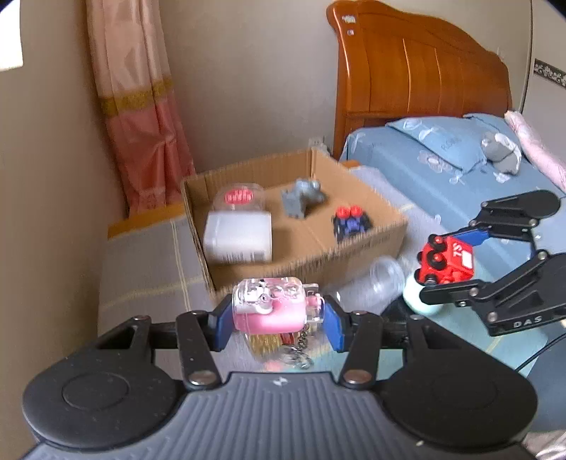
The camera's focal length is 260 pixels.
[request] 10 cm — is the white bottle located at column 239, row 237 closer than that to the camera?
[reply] No.
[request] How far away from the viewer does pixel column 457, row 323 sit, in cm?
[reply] The depth is 26.9 cm.
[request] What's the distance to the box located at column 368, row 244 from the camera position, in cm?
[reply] The box located at column 368, row 244 sits about 28.7 cm away.
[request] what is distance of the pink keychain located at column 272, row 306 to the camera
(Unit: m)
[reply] That's 0.125 m.
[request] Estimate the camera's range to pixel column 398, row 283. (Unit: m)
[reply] Looks like 0.277 m.
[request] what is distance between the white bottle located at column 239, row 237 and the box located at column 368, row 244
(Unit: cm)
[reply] Around 15.0 cm.
